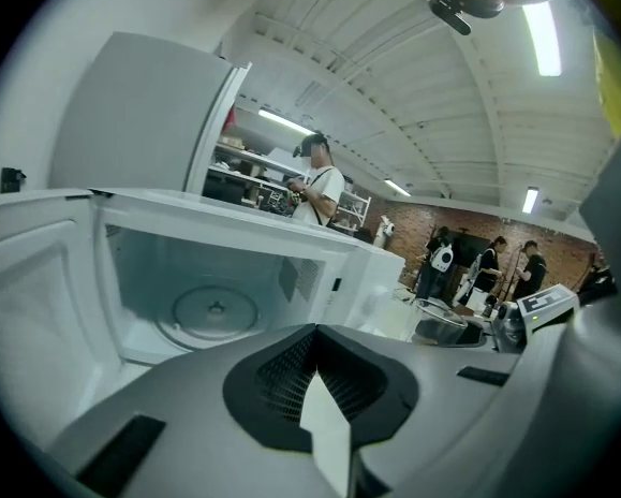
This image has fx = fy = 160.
distance camera point <291, 252> -> 202 mm.
Which is further off, point <336, 303> or point <387, 156>? -> Point <387, 156>.
Determine whether point <263, 238> is positioned at a distance of less than 400 mm from the camera. -> Yes.
Give me the difference in range between point <302, 177> and point <352, 293>, the first being farther. -> 2958 mm.
What's the distance to point <337, 133> from the camera position? -> 2947 mm.
